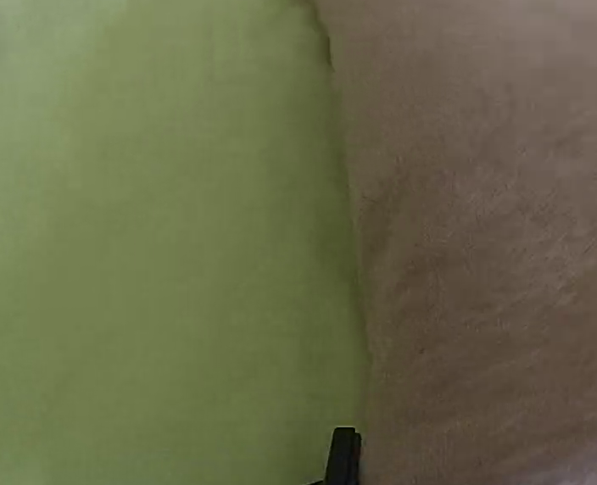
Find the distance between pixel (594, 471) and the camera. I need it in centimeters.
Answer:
8.2
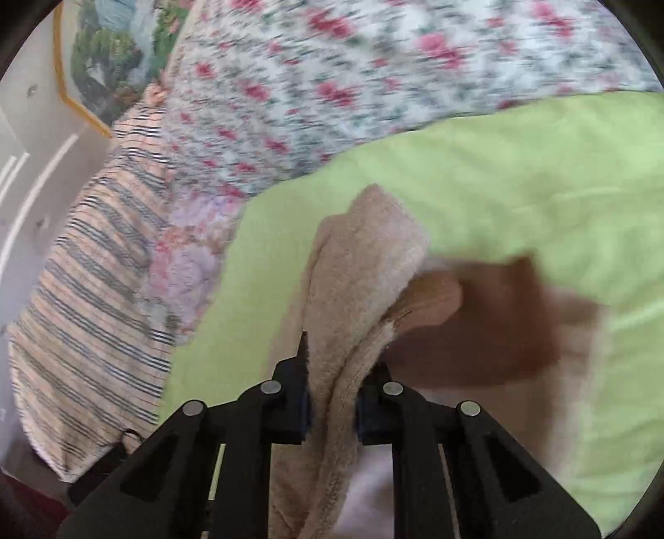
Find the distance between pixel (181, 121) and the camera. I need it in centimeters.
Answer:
39.7
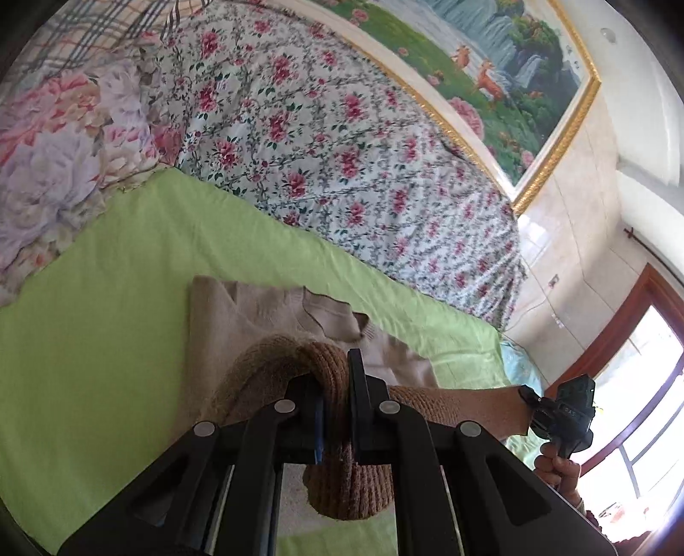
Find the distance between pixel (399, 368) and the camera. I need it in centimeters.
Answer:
51.0
